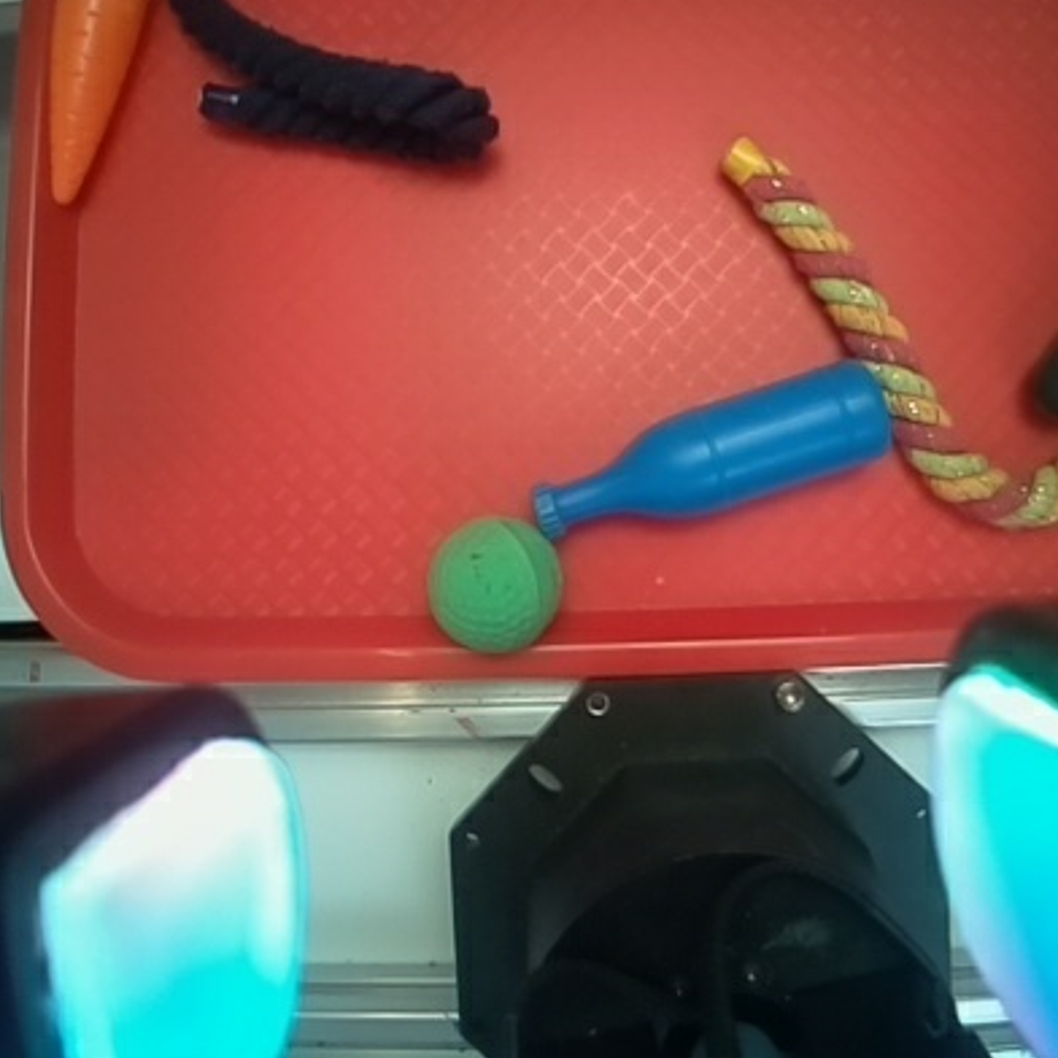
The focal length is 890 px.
If the image is rotated 180 degrees, which side of the green ball does the blue bottle at pixel 721,454 end up on: right or left?

left

Is the list [the green ball, the blue bottle at pixel 721,454] already sorted by image x from smallest to largest, with x growing rightward?

yes

